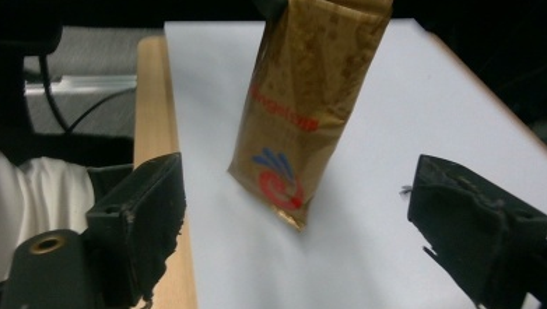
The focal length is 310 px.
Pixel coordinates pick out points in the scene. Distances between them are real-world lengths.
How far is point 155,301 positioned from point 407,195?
29.1 cm

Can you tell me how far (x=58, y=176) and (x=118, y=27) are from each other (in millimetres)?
1138

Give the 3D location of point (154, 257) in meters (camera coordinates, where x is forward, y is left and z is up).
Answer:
(0.074, 0.029, -0.025)

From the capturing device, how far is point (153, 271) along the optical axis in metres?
0.07

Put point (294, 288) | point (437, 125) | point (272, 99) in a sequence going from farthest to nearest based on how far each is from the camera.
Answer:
point (437, 125), point (294, 288), point (272, 99)

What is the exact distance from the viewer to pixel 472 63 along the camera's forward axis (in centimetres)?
143.6

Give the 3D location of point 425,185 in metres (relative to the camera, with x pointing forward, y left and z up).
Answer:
(0.087, -0.043, -0.009)

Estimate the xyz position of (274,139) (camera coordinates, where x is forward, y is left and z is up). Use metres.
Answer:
(0.234, -0.001, 0.012)

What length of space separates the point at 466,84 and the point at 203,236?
1.630 ft

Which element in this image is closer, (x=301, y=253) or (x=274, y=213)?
(x=301, y=253)

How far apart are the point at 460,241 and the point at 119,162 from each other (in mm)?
472

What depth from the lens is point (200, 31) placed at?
0.51m

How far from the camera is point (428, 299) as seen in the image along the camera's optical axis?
28.6 cm

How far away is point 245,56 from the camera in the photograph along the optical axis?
487 mm

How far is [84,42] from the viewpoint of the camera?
54.64 inches

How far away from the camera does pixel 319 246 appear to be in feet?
1.00

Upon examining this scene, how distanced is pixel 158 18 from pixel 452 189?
1.37 meters

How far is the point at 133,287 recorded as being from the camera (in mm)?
66

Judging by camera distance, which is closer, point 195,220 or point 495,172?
point 195,220

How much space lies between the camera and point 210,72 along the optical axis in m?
0.45

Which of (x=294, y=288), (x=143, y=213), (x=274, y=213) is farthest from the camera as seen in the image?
(x=274, y=213)

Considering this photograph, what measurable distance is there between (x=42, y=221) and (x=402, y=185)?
0.40 meters

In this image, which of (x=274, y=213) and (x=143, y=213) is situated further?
(x=274, y=213)
